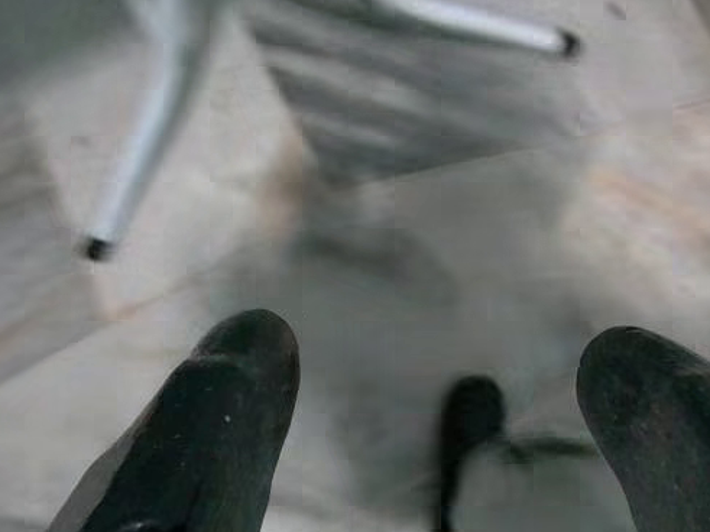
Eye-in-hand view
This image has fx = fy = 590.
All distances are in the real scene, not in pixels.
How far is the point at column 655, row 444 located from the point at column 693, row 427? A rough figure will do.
1 centimeter
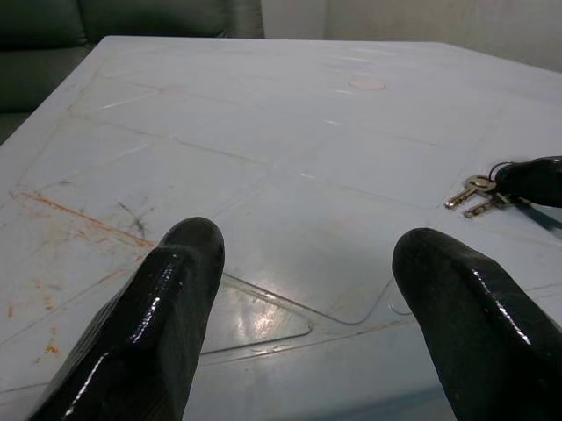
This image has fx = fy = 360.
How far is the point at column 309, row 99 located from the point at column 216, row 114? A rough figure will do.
12 centimeters
